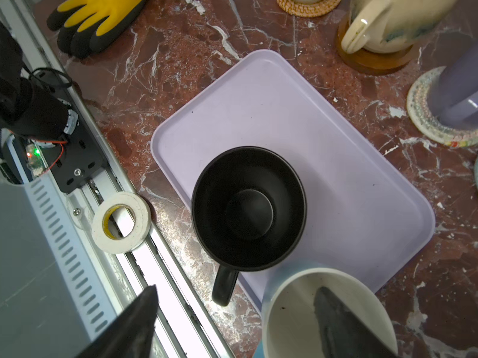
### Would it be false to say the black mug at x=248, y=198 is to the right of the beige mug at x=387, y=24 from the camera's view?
yes

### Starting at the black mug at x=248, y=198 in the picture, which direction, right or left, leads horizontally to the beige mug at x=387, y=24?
right

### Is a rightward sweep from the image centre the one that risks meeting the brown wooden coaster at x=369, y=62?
yes

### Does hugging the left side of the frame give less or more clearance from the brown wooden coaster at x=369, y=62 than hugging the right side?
more

